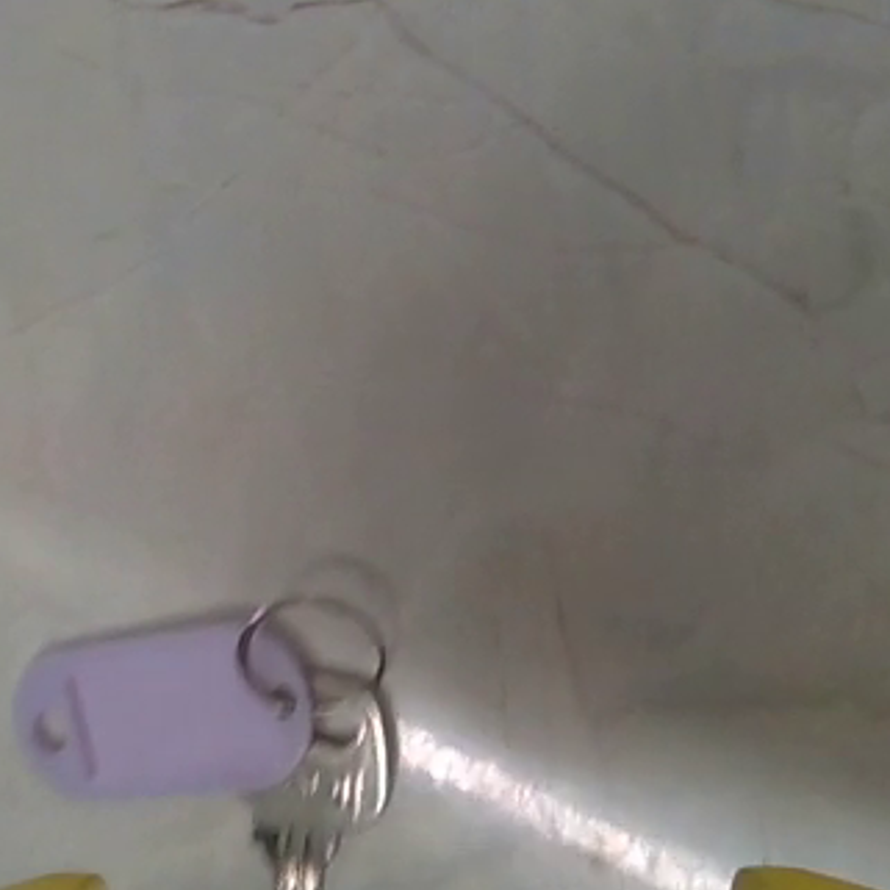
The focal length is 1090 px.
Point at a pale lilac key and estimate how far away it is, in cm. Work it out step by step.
Pixel: (142, 713)
Edges: (151, 633), (176, 795)
Size in pixels = sqrt((176 - 151)**2 + (795 - 633)**2) = 164 px
Physical size ~ 2.3 cm
Distance = focal length * physical size / size in pixels = 1090 * 2.3 / 164 = 15.3 cm
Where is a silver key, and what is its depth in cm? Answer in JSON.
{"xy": [334, 797], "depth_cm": 14.0}
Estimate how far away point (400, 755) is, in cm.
13.6
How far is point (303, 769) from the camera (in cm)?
14.1
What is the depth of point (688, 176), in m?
0.114
